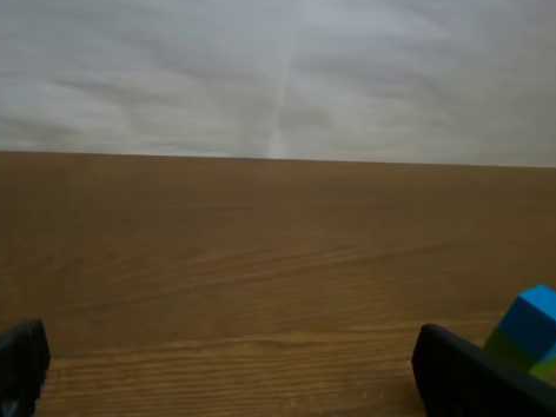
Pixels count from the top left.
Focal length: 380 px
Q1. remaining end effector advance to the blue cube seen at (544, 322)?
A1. Approximately 10.6 cm

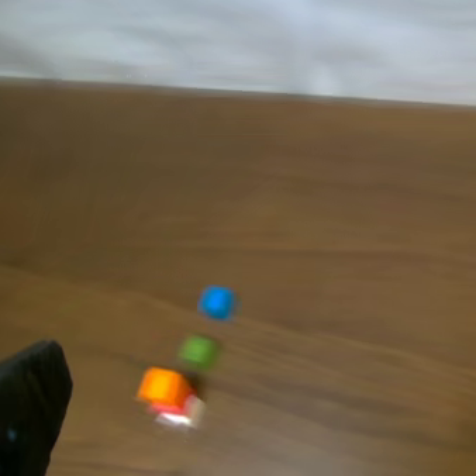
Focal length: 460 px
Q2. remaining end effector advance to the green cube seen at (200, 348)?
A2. Approximately 27.3 cm

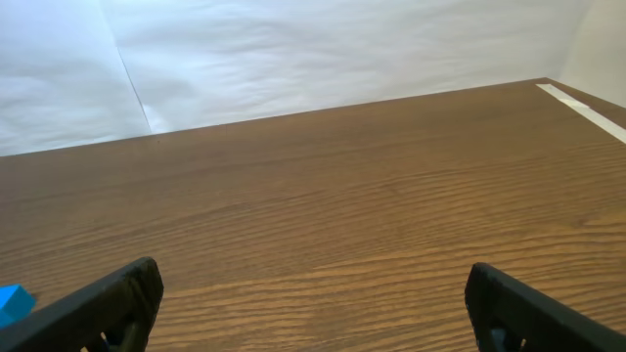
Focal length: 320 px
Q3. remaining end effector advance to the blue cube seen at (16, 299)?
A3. Approximately 9.2 cm

